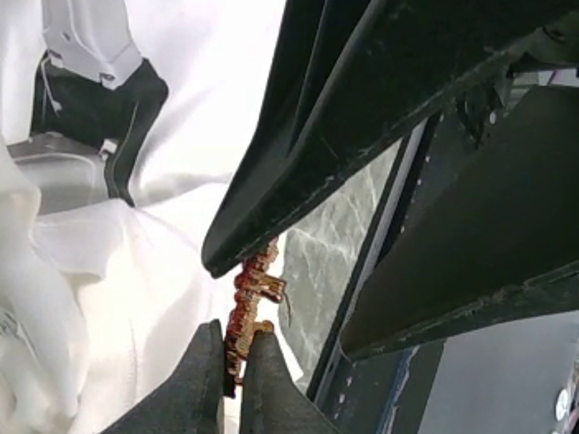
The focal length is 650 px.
From the camera, how far is the surface at (x=164, y=126)? About 29.8 centimetres
From the camera, how far is the surface at (x=362, y=377)? About 45.0 centimetres
From the camera, how far is the surface at (x=12, y=289)? About 19.2 centimetres
